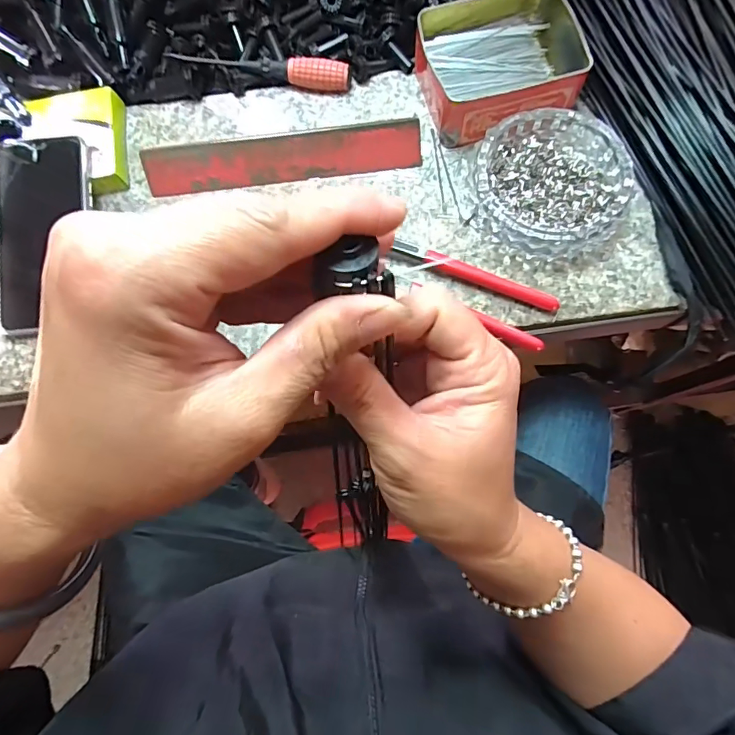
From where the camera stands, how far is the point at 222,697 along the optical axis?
233 mm

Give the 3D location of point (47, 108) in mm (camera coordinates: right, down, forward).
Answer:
(-281, -227, 408)

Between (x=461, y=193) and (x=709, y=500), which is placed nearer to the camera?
(x=461, y=193)

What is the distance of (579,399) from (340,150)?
345mm

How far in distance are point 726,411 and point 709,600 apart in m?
0.43

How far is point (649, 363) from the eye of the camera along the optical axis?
102.7cm

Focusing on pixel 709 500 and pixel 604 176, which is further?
pixel 709 500

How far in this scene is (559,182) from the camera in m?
0.37

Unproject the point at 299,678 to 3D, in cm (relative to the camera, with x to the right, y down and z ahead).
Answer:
(-3.5, 16.0, 23.7)

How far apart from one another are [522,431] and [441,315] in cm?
35.6

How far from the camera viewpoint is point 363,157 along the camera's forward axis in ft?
1.29

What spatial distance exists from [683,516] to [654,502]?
60 millimetres

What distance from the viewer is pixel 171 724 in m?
0.22

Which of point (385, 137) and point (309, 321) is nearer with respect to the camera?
point (309, 321)

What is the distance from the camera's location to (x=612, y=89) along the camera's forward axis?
0.37m

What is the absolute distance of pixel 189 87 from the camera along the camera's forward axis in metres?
0.41

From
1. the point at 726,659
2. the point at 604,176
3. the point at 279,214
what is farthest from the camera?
the point at 604,176

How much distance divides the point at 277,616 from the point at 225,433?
230 mm

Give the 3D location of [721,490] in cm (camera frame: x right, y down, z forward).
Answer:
(75.7, 26.3, 98.1)

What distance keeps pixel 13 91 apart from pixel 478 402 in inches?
18.99

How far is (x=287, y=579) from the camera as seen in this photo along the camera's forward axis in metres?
0.35

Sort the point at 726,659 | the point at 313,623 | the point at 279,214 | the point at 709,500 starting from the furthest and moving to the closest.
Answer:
the point at 709,500, the point at 313,623, the point at 726,659, the point at 279,214

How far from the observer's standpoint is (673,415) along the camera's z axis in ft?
3.73
